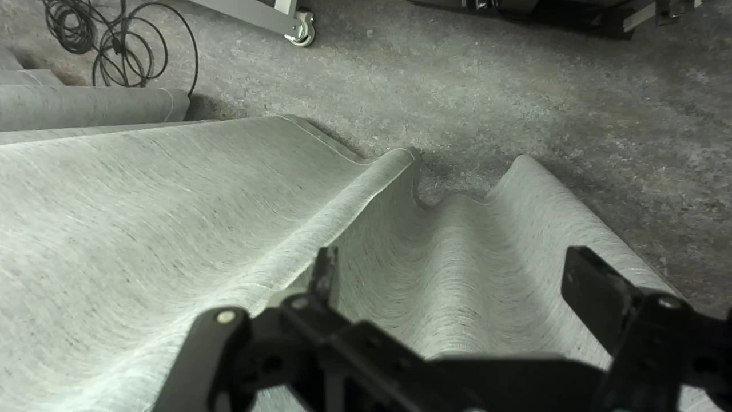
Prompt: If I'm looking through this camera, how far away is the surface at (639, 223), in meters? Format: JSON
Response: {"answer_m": 1.339}

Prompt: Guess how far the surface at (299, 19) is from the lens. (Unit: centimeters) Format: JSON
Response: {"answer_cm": 145.7}

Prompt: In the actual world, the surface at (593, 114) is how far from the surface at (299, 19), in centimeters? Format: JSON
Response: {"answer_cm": 101.5}

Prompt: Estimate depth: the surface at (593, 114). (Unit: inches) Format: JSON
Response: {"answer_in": 51.4}

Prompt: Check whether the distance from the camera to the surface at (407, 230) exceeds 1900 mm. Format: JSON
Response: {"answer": false}

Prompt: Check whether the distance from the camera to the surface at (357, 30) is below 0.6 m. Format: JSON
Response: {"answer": false}

